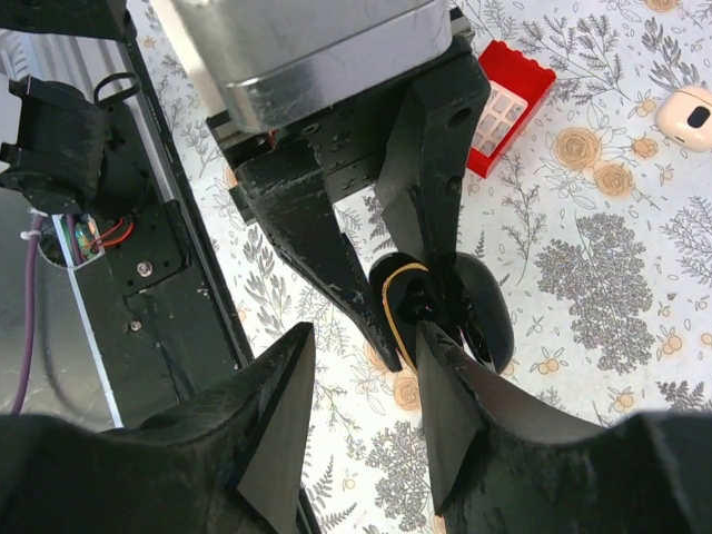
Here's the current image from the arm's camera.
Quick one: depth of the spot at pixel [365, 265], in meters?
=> Approx. 0.429 m.
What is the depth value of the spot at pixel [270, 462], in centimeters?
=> Approx. 8.4 cm.
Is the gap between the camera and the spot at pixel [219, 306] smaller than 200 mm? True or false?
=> False.
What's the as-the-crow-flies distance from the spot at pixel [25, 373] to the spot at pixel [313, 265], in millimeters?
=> Approx. 442 mm.
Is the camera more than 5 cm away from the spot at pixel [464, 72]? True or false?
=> True.
